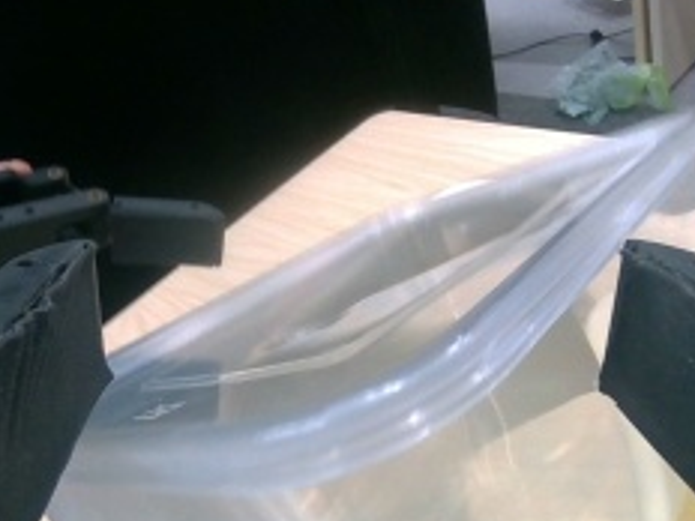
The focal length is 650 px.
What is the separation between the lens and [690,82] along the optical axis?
181.6 centimetres

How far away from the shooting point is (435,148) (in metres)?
0.604

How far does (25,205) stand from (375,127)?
487mm

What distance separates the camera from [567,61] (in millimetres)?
1996

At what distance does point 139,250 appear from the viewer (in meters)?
0.240

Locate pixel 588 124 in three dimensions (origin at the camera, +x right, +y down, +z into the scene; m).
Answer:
(0.633, -0.363, 1.759)

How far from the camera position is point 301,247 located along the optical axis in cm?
54.4

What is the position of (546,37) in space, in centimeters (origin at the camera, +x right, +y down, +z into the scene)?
(65.5, -74.1, 217.2)

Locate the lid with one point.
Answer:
[378, 315]

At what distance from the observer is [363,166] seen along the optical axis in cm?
61.6

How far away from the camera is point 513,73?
6.723ft

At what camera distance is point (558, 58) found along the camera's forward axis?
2.027 meters
